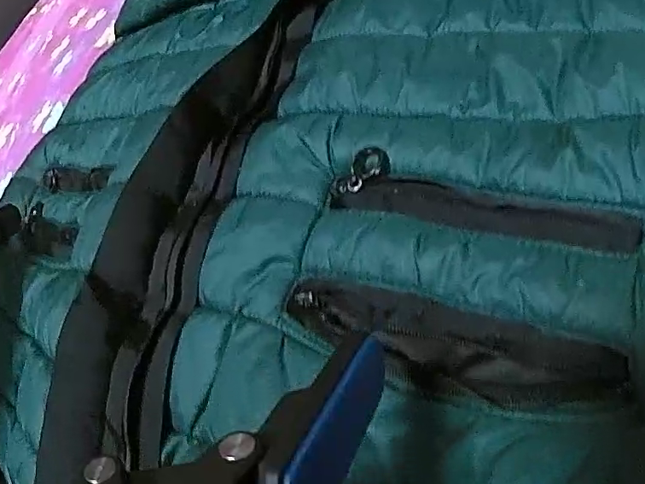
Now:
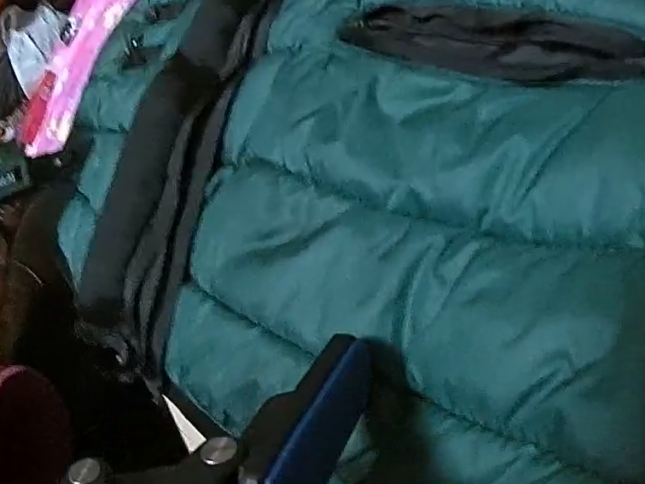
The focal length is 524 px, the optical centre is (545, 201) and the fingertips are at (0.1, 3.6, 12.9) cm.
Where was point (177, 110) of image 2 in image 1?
[105, 347]
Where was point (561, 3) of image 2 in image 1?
[536, 309]
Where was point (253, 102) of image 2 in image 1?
[199, 367]
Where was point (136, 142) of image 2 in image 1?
[66, 379]
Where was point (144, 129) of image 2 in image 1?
[74, 367]
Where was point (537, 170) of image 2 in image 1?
out of view
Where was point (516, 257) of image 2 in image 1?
out of view
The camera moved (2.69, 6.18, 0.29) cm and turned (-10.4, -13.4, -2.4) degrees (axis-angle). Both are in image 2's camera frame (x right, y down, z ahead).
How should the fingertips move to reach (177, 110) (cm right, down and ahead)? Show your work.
Match in image 1: (105, 347)
Lens distortion: too large to triangulate
Estimated depth ≈ 18.9 cm
Right of the camera ≈ -16.4 cm
Down from the camera ≈ -4.0 cm
Offset = (right, down, depth) - fingertips = (-16.4, -4.0, 18.9) - (0.1, 3.6, 12.9) = (-16.5, -7.6, 6.0) cm
Between the fingers? no
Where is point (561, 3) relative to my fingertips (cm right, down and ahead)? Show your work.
Match in image 1: (536, 309)
Lens distortion: small
Corrected for the turn = (536, 309) rotated by (10.4, 13.4, 2.4) degrees = (657, 215)
Shift in y = 215 - 3 = 212 px
Pixels from centre = 215 - 201 = 14 px
Depth = (focal length · move down - pixels from centre · move ahead) / shift = (524 · 6.18 - 14 · 0.29) / 212 = (3238.32 - 4.06) / 212 = 3234.26 / 212 = 15.3 cm
Right of the camera ≈ 0.5 cm
Down from the camera ≈ -6.1 cm
Offset = (right, down, depth) - fingertips = (0.5, -6.1, 15.3) - (0.1, 3.6, 12.9) = (0.4, -9.7, 2.4) cm
Between the fingers? no
